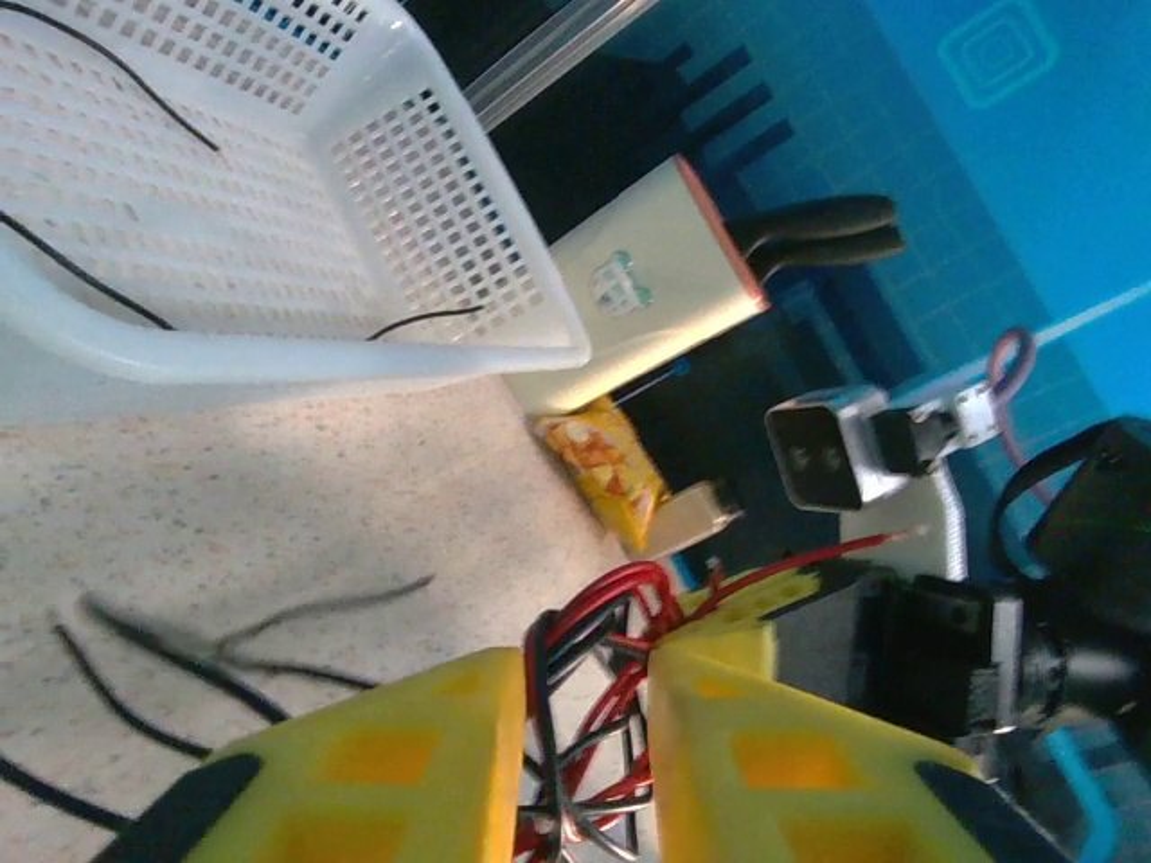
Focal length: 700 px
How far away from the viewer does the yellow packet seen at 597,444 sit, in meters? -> About 0.573 m.
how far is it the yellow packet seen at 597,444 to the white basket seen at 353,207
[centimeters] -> It's about 25.5 cm.
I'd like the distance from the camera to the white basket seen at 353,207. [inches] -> I'd say 17.9 in.
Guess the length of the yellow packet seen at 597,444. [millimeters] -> It's 107 mm long.
